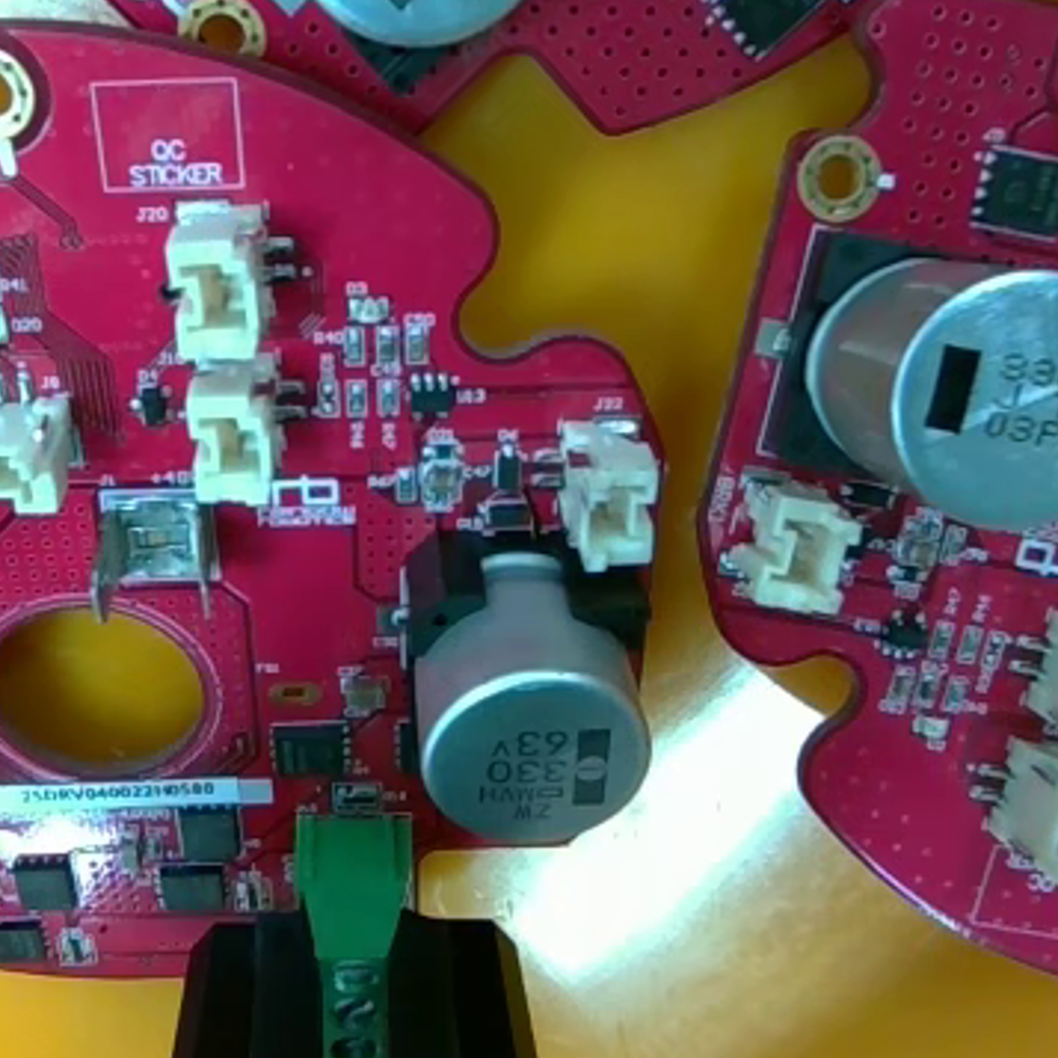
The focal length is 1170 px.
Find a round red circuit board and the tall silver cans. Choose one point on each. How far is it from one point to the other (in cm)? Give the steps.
Round red circuit board: pixel (122, 463), depth ≈ 8.7 cm
Tall silver cans: pixel (534, 733), depth ≈ 7.8 cm
Gap across the image ≈ 3.4 cm
Depth gap = 8.7 - 7.8 = 0.9 cm
Distance = sqrt(gap across the image^2 + depth gap^2) = sqrt(3.4^2 + 0.9^2) = 3.5 cm
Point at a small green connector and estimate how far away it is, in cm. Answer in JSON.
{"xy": [351, 866], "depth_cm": 9.5}
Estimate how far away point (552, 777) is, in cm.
8.0
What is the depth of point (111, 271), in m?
0.080
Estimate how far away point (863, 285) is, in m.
0.082
